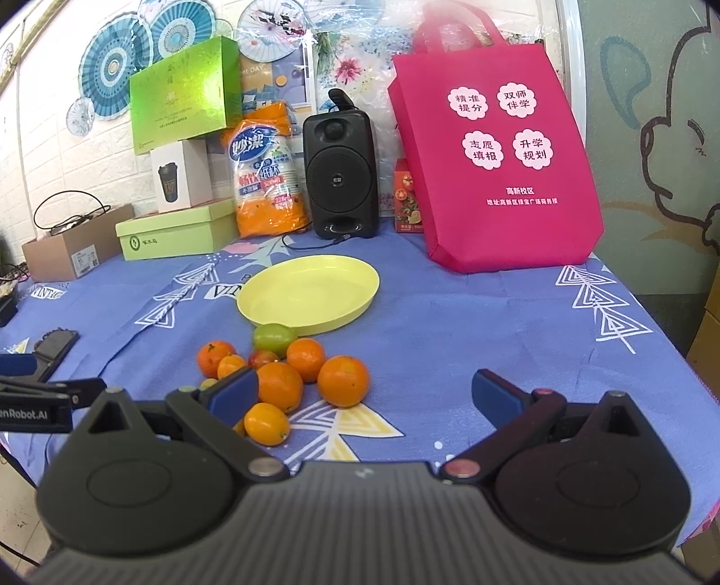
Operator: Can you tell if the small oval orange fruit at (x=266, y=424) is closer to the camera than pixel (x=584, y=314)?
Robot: Yes.
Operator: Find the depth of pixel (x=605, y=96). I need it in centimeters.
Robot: Estimated at 48.3 centimeters.
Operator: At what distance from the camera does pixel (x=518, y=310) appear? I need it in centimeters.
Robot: Roughly 36.2 centimeters from the viewpoint.
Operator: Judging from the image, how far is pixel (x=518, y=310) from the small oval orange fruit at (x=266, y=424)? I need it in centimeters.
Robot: roughly 29.9 centimeters
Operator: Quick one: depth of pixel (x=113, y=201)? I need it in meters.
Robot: The camera is 0.745 meters from pixel (x=113, y=201).
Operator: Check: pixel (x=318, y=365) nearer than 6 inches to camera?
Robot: No.
